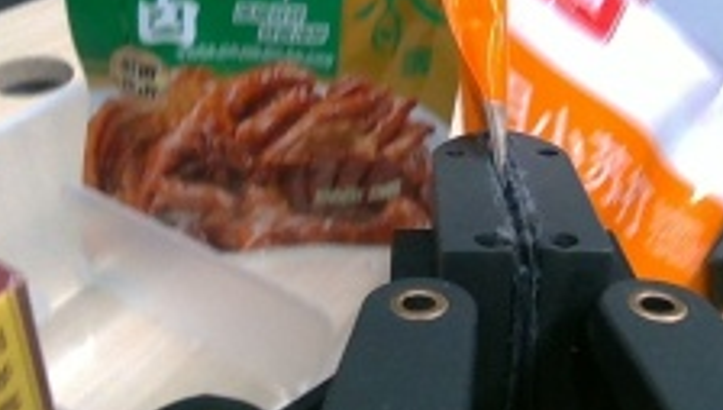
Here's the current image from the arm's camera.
The segment joining the surface at (137, 259) and the surface at (689, 143) has a length of 215 mm.
Of the surface at (689, 143) and the surface at (137, 259), the one with the larger depth is the surface at (137, 259).
The Euclidean distance from the surface at (676, 340) to the surface at (37, 17) measures 530 mm.
From where the picture was taken, the surface at (676, 340) is about 65 mm away.
The surface at (37, 17) lies at roughly 505 mm from the camera.
The distance from the camera to the surface at (208, 288) is 279 mm.
